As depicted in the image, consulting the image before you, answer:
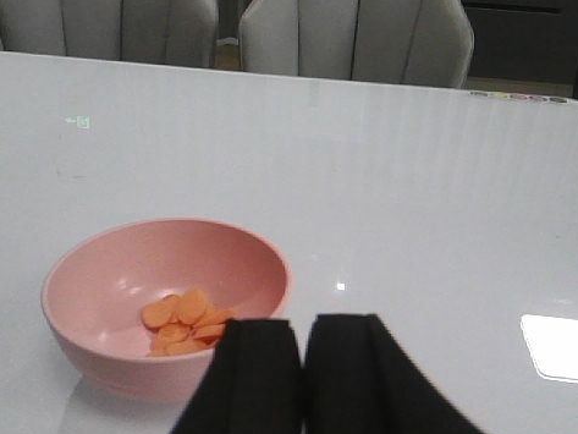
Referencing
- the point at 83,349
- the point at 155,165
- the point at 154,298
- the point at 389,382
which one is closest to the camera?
the point at 389,382

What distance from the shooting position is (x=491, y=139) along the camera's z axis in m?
0.71

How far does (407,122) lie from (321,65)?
0.56 meters

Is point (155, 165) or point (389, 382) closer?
point (389, 382)

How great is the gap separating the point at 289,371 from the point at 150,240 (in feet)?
1.02

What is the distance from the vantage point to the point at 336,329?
0.10 metres

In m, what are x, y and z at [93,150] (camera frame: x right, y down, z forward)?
(-0.201, -0.068, 0.618)

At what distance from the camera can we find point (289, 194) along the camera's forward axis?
1.822ft

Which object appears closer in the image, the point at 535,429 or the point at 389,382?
the point at 389,382

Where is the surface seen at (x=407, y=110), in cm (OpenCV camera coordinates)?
(15.6, -14.0, 78.7)

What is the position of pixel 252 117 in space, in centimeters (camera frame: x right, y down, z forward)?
(-4.5, -12.1, 73.0)

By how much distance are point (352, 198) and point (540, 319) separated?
20.1cm

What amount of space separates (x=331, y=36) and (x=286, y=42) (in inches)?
3.90

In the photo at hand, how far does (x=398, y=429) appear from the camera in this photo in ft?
0.26

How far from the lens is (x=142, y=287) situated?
15.29 inches

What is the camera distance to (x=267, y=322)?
0.11 meters

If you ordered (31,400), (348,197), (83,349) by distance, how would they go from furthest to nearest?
(348,197), (31,400), (83,349)

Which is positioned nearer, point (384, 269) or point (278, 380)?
point (278, 380)

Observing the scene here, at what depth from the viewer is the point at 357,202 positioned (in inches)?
21.70

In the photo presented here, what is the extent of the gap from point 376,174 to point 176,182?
0.655ft

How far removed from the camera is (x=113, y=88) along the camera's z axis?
0.80 m

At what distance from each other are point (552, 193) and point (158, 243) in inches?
15.73

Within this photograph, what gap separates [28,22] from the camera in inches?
50.05
